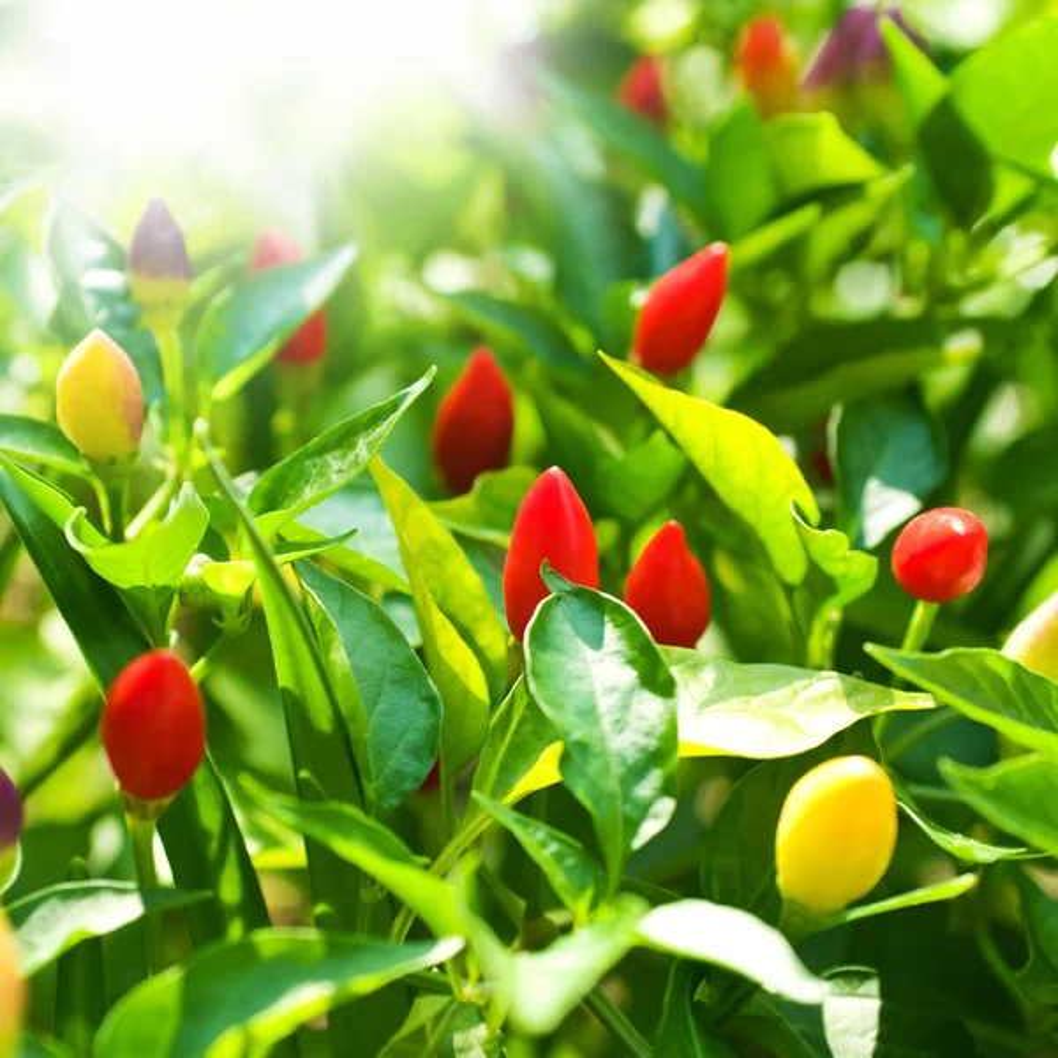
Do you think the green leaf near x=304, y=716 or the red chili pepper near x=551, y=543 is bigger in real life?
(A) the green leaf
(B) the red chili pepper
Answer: (A) the green leaf
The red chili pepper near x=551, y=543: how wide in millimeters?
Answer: 13 mm.
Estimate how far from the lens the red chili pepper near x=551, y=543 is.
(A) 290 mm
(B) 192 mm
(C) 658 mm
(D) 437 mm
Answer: (A) 290 mm
